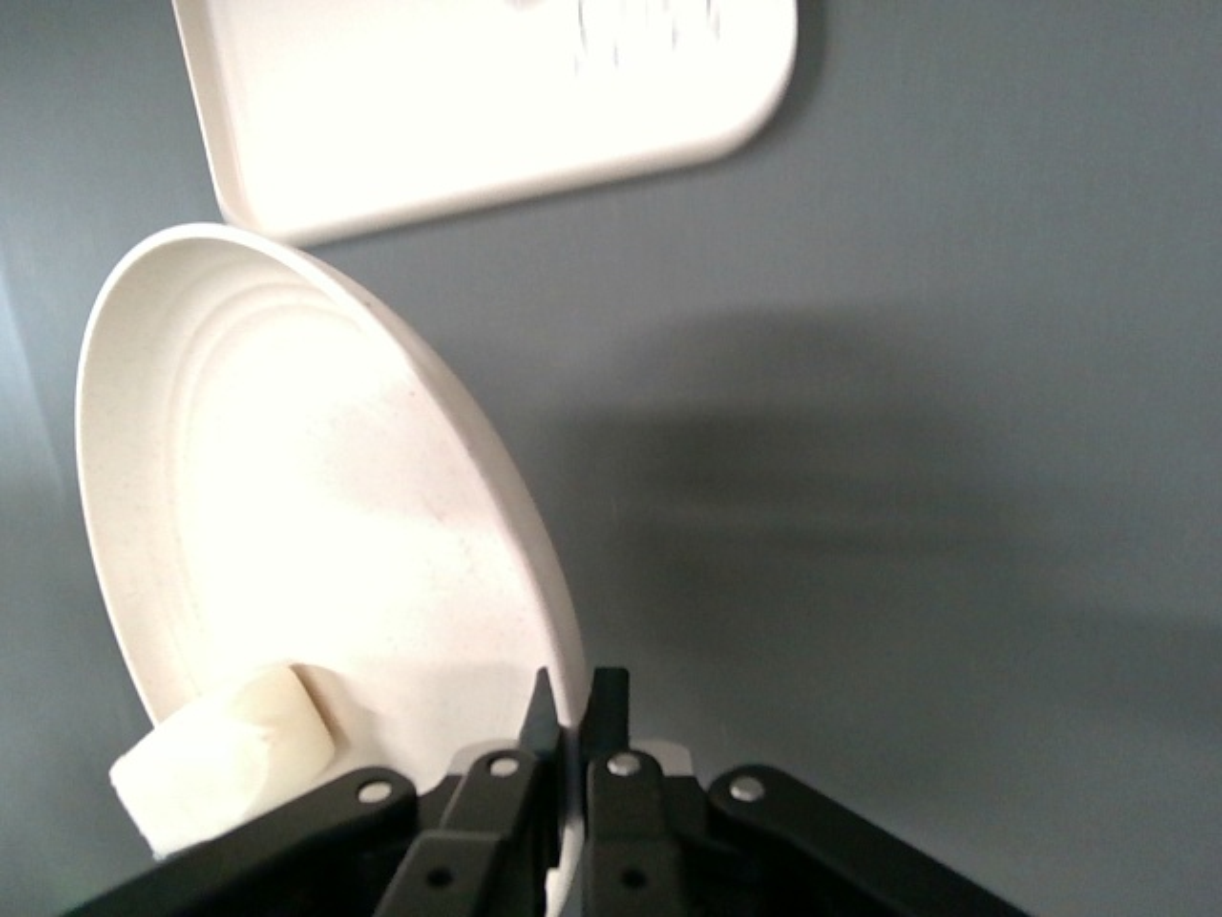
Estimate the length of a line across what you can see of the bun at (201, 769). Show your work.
Physical size ≈ 6.1 cm
Endpoints: (127, 807), (318, 711)
Apparent size = sqrt((318 - 127)^2 + (807 - 711)^2) = 214 px
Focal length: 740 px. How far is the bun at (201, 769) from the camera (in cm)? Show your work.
Depth = focal length * physical size / apparent size = 740 * 6.1 / 214 = 21.1 cm
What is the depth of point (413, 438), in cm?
17.6
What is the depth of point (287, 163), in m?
0.354
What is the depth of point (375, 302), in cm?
14.6
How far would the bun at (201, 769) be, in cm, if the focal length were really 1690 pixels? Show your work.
Depth = focal length * physical size / apparent size = 1690 * 6.1 / 214 = 48.2 cm
